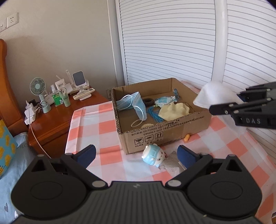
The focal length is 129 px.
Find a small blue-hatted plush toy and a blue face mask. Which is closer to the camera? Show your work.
Small blue-hatted plush toy: pixel (153, 155), depth ≈ 25.5 cm
Blue face mask: pixel (133, 105), depth ≈ 36.4 cm
Compare the depths: 25.5 < 36.4
Answer: small blue-hatted plush toy
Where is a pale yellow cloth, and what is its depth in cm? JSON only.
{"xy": [174, 110], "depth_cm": 39.1}
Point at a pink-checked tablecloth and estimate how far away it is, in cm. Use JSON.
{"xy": [89, 124], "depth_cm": 41.5}
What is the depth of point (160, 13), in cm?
51.2
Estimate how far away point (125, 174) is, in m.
0.267
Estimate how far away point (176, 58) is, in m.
0.598
